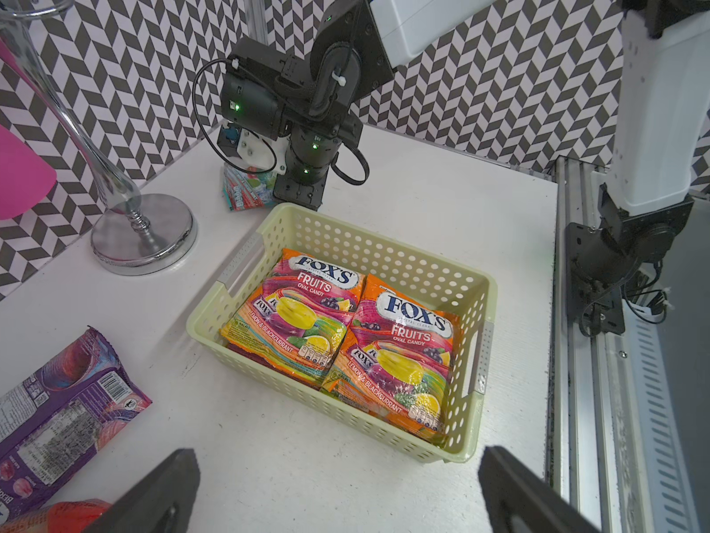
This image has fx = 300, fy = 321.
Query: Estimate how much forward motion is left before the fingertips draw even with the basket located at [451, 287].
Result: 276 millimeters
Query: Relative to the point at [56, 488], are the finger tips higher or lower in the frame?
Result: higher
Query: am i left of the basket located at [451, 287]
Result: yes
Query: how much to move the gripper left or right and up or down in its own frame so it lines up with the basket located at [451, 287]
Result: right 164 millimeters; down 87 millimeters
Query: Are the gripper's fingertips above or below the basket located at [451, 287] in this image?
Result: below
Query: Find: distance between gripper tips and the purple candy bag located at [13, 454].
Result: 374 millimeters
